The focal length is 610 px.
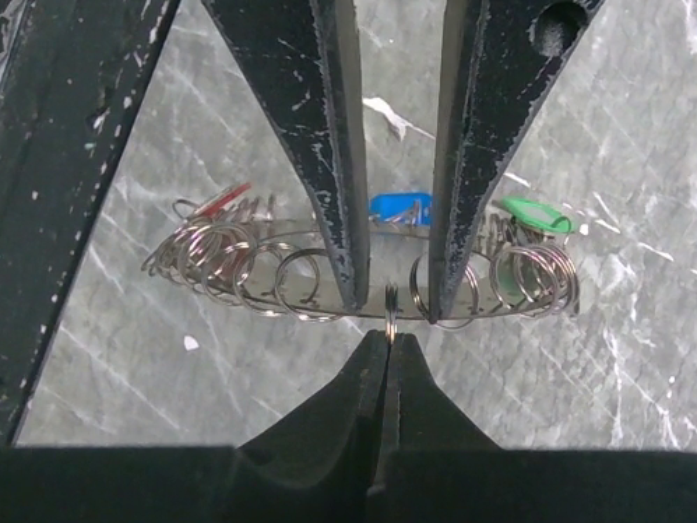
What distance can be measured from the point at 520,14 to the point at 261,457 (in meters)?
0.070

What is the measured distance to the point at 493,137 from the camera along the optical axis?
104 millimetres

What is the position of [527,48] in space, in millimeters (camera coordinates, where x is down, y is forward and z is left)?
(-32, 90, -27)

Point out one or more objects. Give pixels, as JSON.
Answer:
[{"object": "keyring", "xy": [391, 313]}, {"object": "green key", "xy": [534, 213]}, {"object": "blue key", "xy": [400, 206]}, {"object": "red key", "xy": [226, 199]}]

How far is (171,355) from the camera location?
377 mm

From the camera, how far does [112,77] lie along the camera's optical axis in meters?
0.334

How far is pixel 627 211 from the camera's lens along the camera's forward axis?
0.346 m

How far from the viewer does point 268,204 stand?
349 millimetres

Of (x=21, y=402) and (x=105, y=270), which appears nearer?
(x=105, y=270)

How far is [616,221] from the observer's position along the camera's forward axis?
0.348m

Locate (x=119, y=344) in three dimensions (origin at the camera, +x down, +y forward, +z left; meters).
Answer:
(0.050, 0.375, 0.135)

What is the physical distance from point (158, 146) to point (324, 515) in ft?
1.063

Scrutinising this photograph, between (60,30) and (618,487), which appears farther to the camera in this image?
(60,30)

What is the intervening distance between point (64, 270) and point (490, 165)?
31.6 centimetres

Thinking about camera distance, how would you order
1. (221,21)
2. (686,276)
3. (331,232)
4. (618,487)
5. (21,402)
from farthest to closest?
1. (21,402)
2. (686,276)
3. (331,232)
4. (221,21)
5. (618,487)

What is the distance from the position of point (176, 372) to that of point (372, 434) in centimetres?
31.5

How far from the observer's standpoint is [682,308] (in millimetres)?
361

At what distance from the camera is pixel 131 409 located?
1.268 feet
